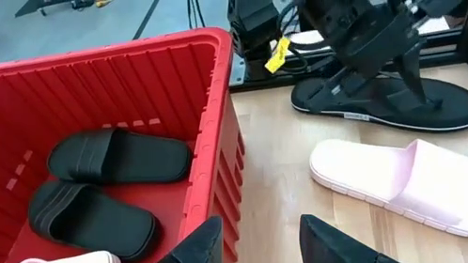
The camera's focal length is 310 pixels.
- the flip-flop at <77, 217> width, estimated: 9.2 centimeters
